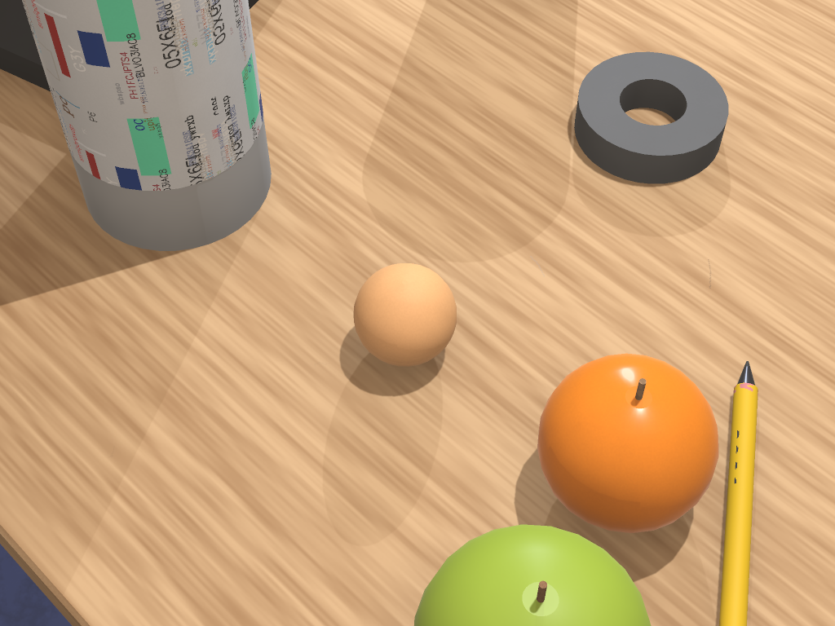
How far from the spot at pixel 693,451 is the ball at 405,315?
Options: 12.5 cm | 19.3 cm
-> 12.5 cm
what's the real distance the spot at pixel 536,67 to the spot at pixel 546,412
Options: 35.5 cm | 24.1 cm
-> 24.1 cm
In the actual world, the spot at pixel 625,421 is how far from the spot at pixel 735,516?
Options: 19.9 cm | 4.2 cm | 11.8 cm | 7.0 cm
-> 7.0 cm
